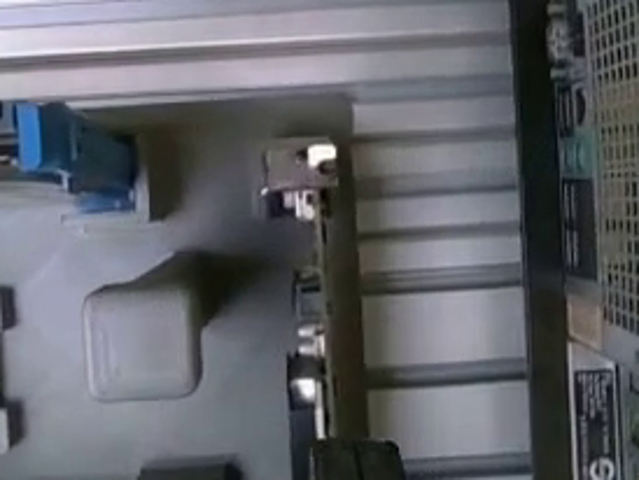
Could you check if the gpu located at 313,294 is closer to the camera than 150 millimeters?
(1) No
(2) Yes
(1)
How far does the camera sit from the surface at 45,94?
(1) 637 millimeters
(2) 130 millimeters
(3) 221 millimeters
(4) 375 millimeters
(4)
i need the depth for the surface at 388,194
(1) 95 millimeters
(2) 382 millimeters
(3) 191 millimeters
(2)
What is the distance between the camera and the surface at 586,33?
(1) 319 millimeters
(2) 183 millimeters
(1)
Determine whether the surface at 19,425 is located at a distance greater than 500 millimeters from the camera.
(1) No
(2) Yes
(1)
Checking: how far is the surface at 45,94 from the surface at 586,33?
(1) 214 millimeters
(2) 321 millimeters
(1)
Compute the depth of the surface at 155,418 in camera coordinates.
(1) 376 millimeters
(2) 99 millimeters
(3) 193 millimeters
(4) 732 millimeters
(1)
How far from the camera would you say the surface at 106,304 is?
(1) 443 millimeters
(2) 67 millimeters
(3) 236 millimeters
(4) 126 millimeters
(3)
